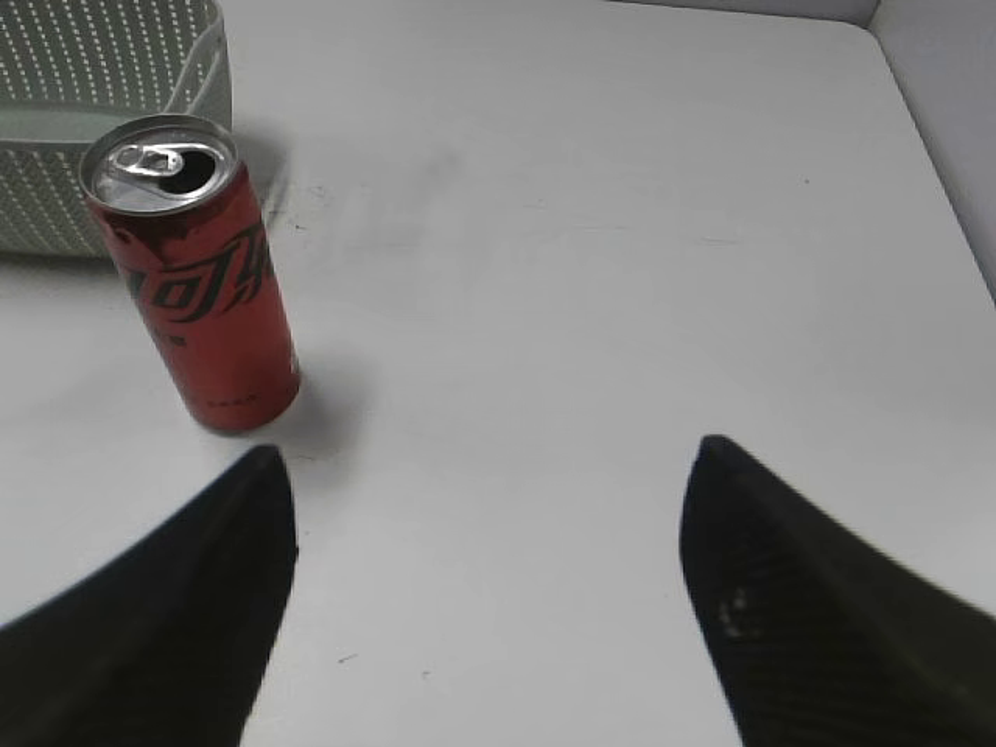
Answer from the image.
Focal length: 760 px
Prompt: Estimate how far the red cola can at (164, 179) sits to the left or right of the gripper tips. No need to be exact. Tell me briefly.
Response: Something like 11 cm left.

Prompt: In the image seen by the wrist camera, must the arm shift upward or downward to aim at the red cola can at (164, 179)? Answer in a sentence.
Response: Nudge it up.

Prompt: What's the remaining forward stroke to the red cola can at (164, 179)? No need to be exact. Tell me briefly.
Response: Roughly 17 cm.

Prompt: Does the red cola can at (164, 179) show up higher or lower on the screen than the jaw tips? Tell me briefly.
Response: In the image, the red cola can at (164, 179) appears higher than the jaw tips.

